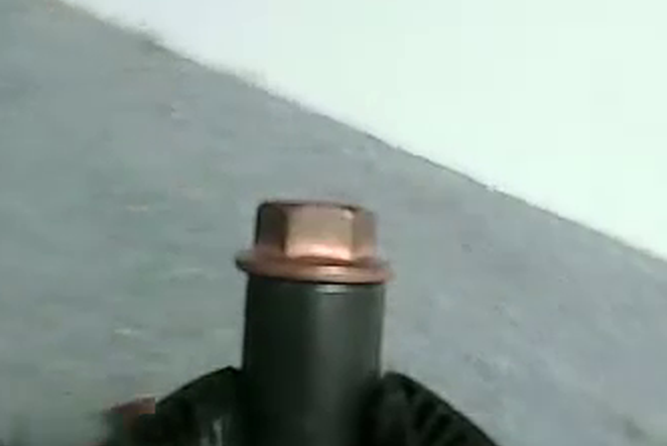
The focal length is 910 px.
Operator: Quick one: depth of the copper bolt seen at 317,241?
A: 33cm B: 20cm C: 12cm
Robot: C
